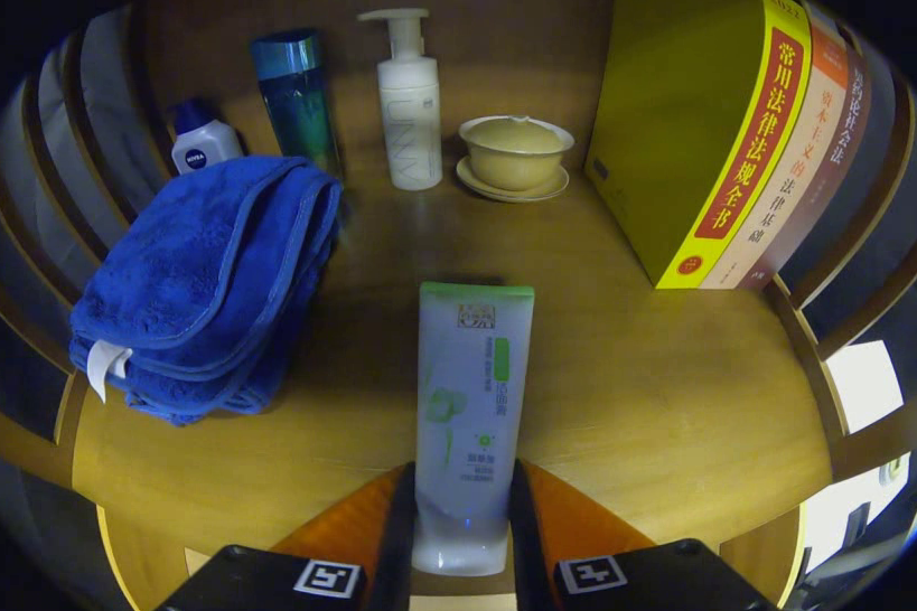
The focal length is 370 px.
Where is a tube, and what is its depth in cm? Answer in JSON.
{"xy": [470, 414], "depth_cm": 11.8}
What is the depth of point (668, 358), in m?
0.191
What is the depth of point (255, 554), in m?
0.061
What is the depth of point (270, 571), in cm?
5.5
